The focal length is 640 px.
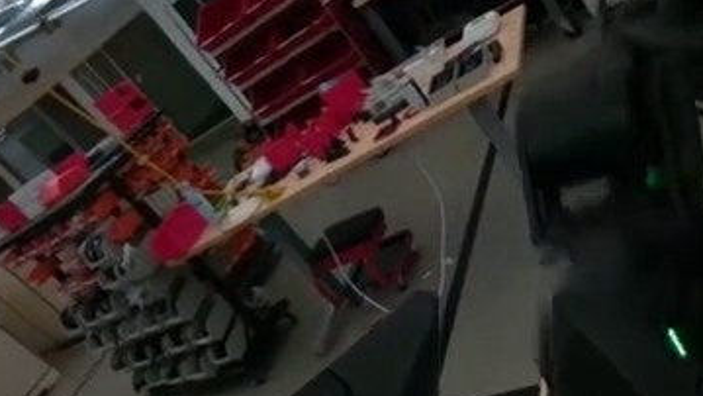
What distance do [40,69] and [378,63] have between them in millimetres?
3102

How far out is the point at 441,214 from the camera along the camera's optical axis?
3.595m

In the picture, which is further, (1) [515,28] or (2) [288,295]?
(2) [288,295]

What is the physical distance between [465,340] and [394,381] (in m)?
2.581

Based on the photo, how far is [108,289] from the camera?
331.7 centimetres

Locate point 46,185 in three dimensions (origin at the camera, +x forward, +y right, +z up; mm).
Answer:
(3429, -1504, 60)

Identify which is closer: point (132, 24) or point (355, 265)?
point (355, 265)

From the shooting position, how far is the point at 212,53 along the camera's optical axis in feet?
20.063

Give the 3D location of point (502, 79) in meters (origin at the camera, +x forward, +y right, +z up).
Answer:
(2.215, 0.540, 0.422)

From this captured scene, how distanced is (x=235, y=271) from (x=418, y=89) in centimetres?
182.4

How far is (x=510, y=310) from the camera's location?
8.237 ft

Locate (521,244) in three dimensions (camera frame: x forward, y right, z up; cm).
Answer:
(282.6, 78.5, -21.1)

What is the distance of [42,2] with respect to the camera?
244.33 inches

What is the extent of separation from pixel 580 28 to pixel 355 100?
8.018 feet

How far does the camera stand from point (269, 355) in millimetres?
3540

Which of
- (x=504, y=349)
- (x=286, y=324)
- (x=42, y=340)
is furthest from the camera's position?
(x=42, y=340)

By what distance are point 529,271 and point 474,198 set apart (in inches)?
35.85

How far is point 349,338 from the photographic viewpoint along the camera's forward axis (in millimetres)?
3192

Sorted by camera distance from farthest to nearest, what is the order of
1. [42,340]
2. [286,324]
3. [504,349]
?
[42,340] → [286,324] → [504,349]

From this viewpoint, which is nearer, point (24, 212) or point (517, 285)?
point (517, 285)

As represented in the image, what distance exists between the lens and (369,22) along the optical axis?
541.2 cm

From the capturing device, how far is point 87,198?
10.615 ft

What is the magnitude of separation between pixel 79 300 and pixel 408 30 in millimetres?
3294
